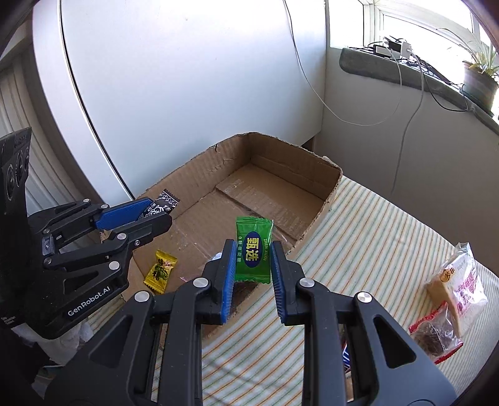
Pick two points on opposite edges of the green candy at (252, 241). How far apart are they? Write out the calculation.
Physical size ≈ 4.3 cm
Opposite edges: (251, 281), (254, 217)
Size in pixels = √((254 - 251)² + (281 - 217)²) = 64 px
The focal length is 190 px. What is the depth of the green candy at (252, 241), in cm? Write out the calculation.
Distance from the camera = focal length · physical size / size in pixels = 190 · 4.3 / 64 = 12.8 cm
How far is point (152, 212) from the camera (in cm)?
15.3
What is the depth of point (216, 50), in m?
0.24
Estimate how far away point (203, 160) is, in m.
0.26
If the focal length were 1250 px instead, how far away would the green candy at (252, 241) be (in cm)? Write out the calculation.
Distance from the camera = focal length · physical size / size in pixels = 1250 · 4.3 / 64 = 84.0 cm
